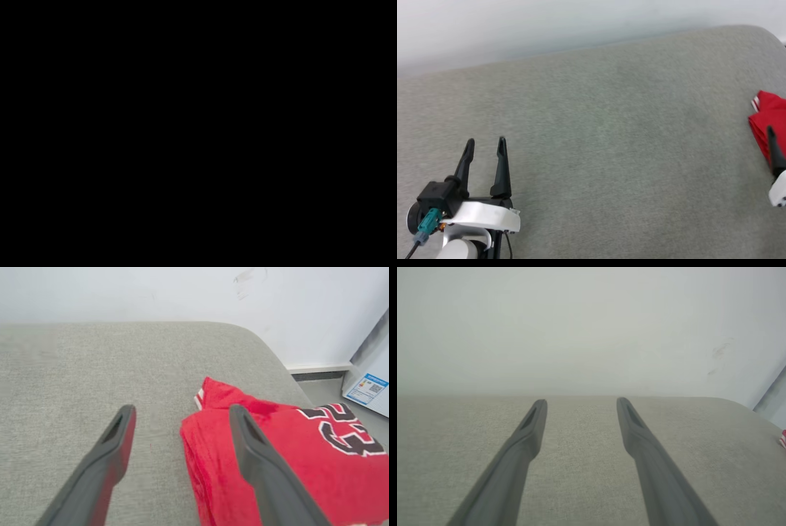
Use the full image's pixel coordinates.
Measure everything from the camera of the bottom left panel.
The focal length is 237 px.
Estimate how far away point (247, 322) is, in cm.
64.9
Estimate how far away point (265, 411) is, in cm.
26.1
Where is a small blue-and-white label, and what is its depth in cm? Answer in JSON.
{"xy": [367, 389], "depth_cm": 76.5}
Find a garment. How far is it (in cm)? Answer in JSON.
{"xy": [331, 479], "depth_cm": 19.9}
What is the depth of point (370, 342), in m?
0.77
